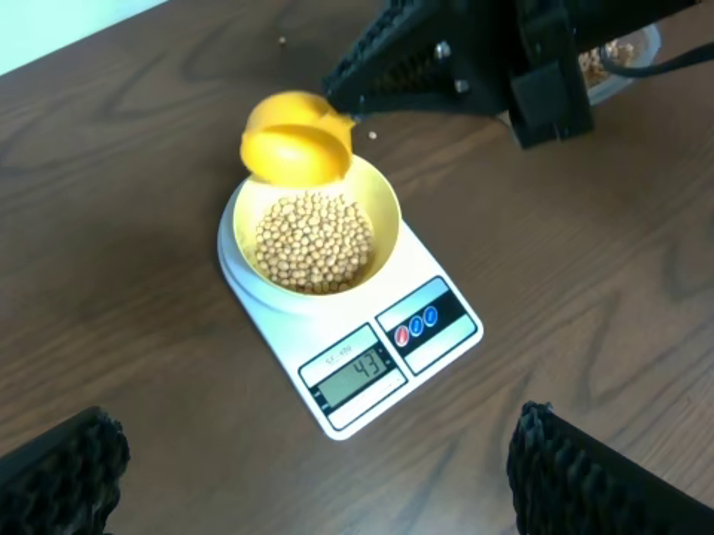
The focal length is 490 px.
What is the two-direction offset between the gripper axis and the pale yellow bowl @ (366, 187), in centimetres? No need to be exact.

Right: 3 centimetres, then down: 4 centimetres.

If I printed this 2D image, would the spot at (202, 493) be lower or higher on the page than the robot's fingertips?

Lower.

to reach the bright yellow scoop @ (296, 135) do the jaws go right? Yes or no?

No.

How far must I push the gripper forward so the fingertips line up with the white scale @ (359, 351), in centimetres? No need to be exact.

About 24 centimetres.

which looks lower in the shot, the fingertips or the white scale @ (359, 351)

The fingertips.

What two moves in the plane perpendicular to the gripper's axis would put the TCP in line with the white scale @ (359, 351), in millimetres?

Right: 28 millimetres, then down: 150 millimetres.

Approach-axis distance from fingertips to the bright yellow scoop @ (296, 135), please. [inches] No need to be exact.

About 8 inches.

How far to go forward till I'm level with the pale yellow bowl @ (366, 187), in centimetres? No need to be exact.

About 29 centimetres.

